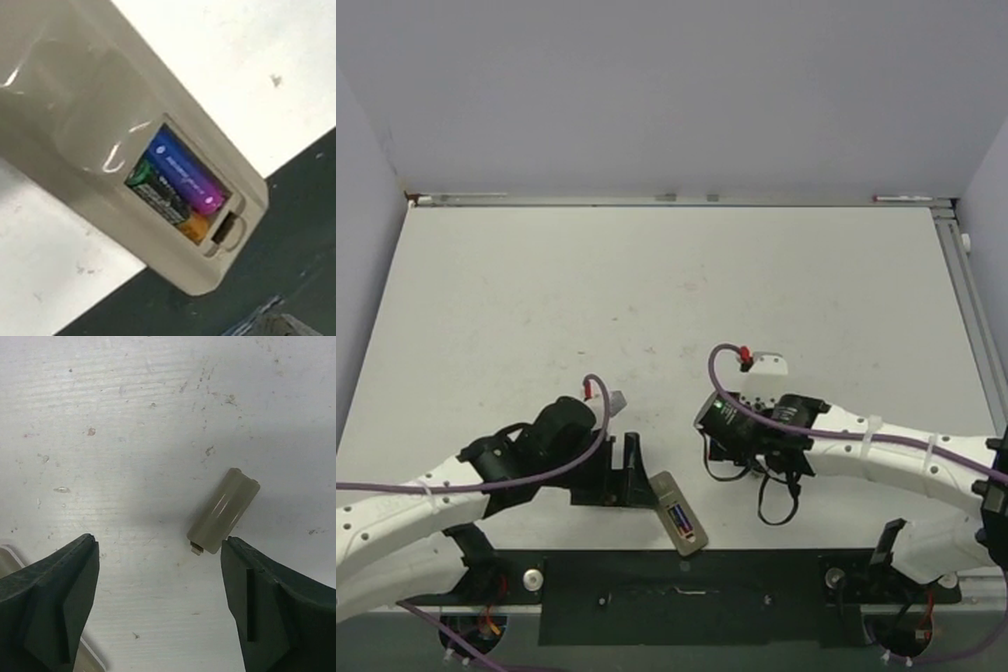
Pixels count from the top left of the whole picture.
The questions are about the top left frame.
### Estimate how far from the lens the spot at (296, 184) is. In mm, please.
291 mm

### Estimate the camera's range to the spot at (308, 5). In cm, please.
25.7 cm

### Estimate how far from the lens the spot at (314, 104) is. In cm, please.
28.1 cm

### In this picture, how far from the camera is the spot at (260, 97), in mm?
255 mm

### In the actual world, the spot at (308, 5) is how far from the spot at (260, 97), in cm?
3.7 cm

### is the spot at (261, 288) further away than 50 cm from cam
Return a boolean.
false

